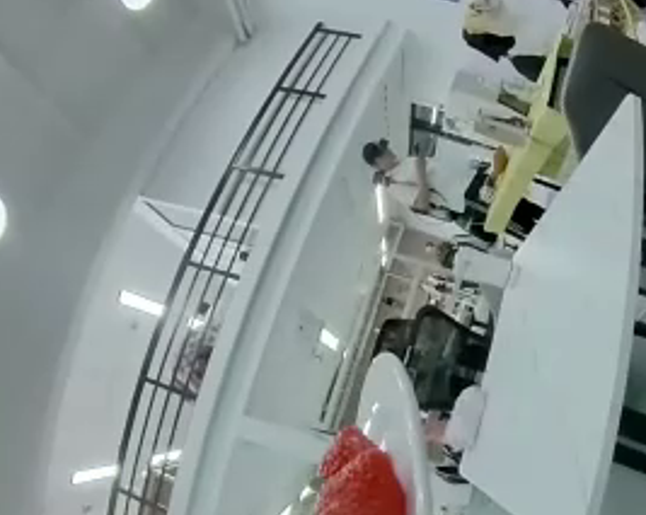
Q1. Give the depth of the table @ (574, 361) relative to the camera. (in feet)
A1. 1.4

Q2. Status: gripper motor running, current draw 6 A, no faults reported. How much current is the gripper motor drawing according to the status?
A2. 6 A

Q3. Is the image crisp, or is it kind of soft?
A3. It's rather soft and blurry, with little fine detail.

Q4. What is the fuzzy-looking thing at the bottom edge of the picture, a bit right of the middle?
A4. It's a bright red object with a rough, textured surface.

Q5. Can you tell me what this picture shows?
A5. It's a sideways view of a bright, white two-level office or workshop with a railed upper floor, desks, chairs and a few people.

